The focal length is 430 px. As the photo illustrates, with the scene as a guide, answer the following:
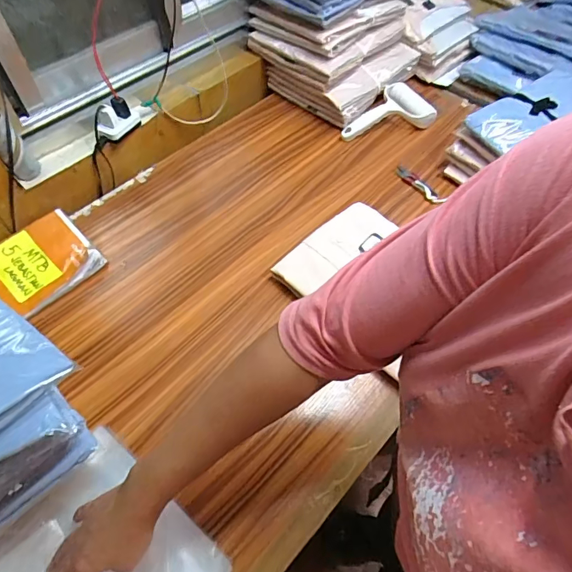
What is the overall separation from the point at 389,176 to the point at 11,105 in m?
0.645

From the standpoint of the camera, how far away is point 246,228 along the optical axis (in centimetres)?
73.5

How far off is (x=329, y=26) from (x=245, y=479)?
0.765m

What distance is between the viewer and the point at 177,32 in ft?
2.588

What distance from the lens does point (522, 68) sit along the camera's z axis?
2.978ft

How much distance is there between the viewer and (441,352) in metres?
0.291

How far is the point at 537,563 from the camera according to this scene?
0.210 m

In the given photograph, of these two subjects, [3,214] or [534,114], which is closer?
[3,214]

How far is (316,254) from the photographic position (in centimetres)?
66.5

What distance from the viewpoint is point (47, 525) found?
0.480 metres

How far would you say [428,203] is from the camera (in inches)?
30.42

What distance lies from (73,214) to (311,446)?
547 mm

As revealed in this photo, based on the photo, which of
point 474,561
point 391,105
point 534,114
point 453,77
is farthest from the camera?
point 453,77

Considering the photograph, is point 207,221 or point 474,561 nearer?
point 474,561

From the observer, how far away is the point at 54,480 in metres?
0.444

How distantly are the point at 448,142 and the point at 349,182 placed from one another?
0.241m

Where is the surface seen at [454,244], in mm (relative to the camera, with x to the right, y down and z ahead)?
(106, -26, 271)

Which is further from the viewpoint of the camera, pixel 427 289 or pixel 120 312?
pixel 120 312

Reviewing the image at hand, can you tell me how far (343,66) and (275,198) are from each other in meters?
0.308

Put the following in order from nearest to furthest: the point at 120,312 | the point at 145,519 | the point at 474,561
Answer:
the point at 474,561 → the point at 145,519 → the point at 120,312

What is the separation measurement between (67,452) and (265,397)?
237 millimetres

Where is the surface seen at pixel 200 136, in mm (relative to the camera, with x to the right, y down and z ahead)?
(-169, -299, 845)

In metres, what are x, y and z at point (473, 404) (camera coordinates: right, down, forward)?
(0.115, 0.072, 0.266)
